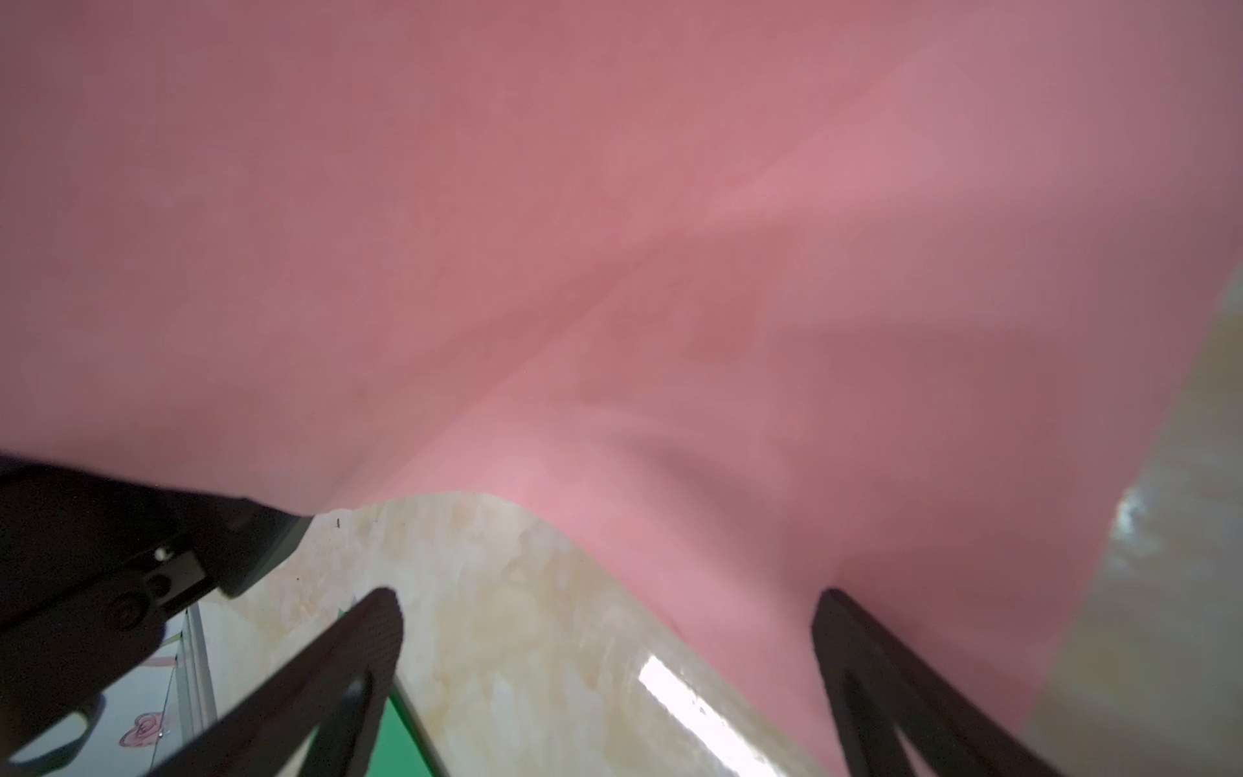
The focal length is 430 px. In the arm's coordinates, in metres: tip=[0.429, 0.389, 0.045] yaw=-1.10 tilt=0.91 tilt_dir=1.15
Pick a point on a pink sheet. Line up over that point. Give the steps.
Pink sheet: pixel (770, 281)
Spot straight below the gripper: (678, 592)
Gap right in the image ≈ 0.031 m
Gap up in the image ≈ 0.075 m
Image right, in the arm's axes = (cos(yaw), sin(yaw)) = (cos(-1.10), sin(-1.10)) = (0.454, -0.891)
Image up, in the arm's axes = (-sin(yaw), cos(yaw)) = (0.891, 0.454)
Move = gap right × image right + gap up × image up = 0.031 × (0.454, -0.891) + 0.075 × (0.891, 0.454) = (0.081, 0.006) m
Target = tip + move = (0.429, 0.389) + (0.081, 0.006) = (0.510, 0.395) m
Distance to move = √(0.081² + 0.006²) = 0.081 m
Lined up to begin with (within 0.02 m)? 0.081 ≥ 0.02, so no
